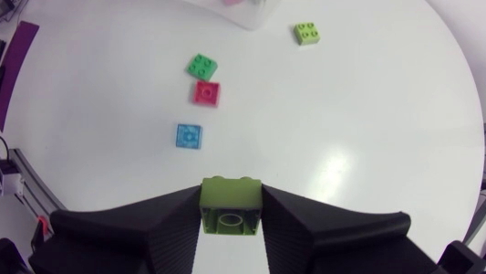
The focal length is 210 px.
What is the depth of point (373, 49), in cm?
28.7
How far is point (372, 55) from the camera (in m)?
0.287
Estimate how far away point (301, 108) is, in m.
0.290
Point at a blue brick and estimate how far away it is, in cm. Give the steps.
Pixel: (188, 131)
Edge pixels: (177, 135), (201, 137)
Size in the image = √((201 − 177)² + (137 − 135)²) = 24 px
Real size ≈ 3.3 cm
Distance from the camera = focal length × real size ÷ size in the image = 210 × 3.3 ÷ 24 = 28.9 cm
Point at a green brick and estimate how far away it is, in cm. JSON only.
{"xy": [201, 68], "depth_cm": 28.0}
